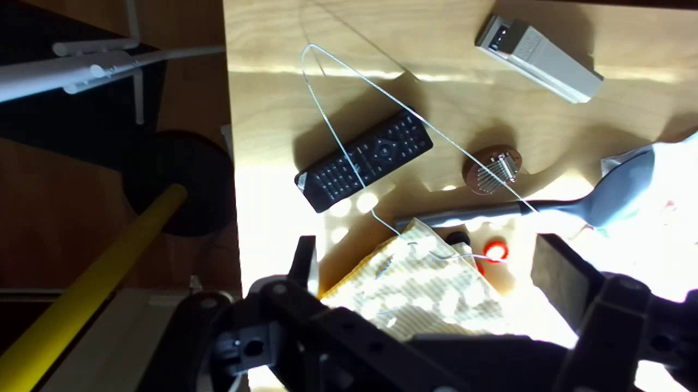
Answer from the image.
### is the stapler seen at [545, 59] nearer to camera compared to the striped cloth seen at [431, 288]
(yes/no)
yes

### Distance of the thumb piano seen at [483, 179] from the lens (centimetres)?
47.4 centimetres

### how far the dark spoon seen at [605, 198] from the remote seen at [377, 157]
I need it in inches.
10.6 inches

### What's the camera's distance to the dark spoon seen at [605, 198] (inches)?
18.3 inches

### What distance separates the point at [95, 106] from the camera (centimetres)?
119.4 centimetres

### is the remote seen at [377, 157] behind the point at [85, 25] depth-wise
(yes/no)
no

